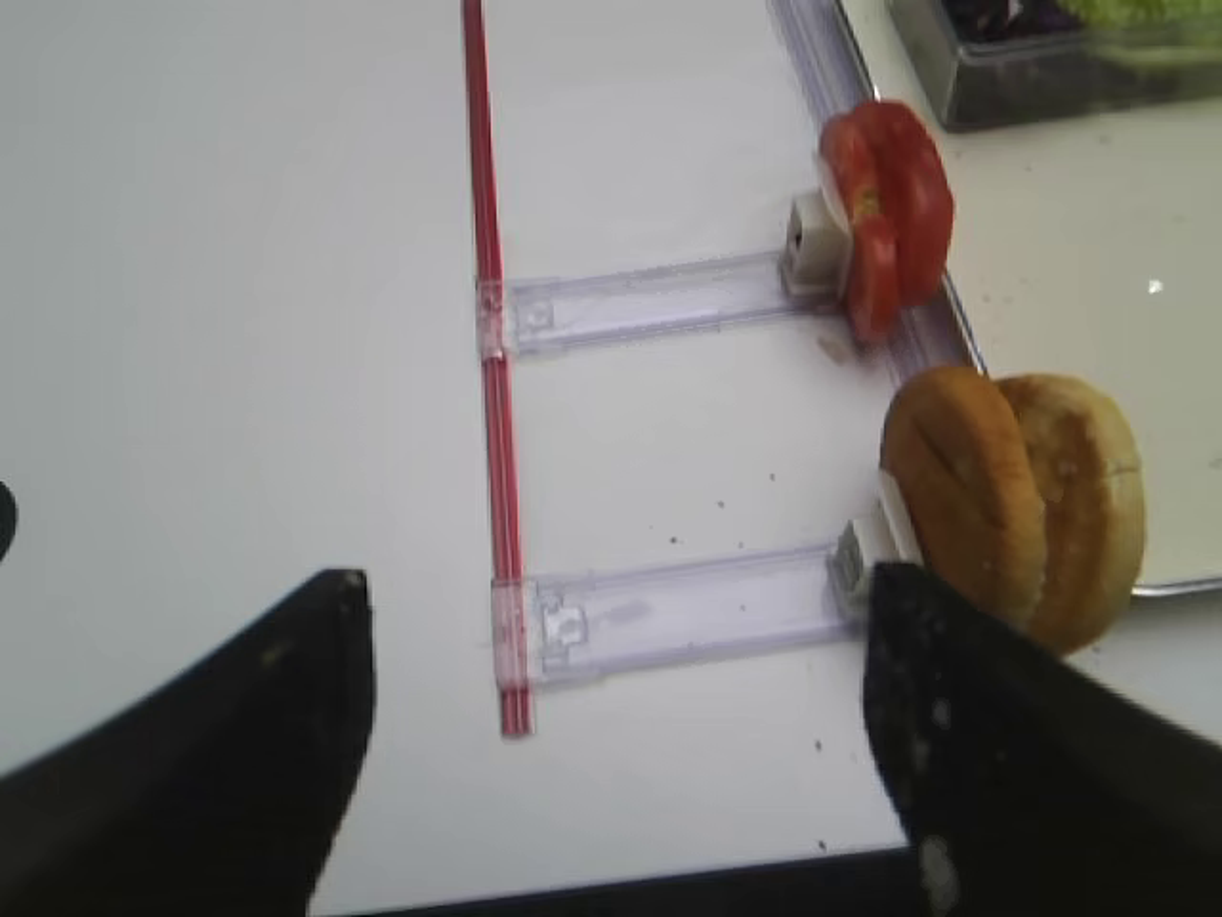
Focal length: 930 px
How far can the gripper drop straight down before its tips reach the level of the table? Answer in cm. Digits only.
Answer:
20.6
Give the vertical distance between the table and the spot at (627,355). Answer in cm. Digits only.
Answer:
0.0
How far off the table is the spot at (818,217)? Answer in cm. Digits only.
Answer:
4.5
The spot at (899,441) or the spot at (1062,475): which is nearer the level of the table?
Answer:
spot at (899,441)
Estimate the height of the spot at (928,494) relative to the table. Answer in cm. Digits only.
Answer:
5.9
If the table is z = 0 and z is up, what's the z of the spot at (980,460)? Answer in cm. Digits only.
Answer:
8.8
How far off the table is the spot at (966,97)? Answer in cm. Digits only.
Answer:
2.2
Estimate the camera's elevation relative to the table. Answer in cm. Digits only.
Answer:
32.4
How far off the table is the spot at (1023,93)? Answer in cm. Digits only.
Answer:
2.1
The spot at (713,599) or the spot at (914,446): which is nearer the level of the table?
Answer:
spot at (713,599)
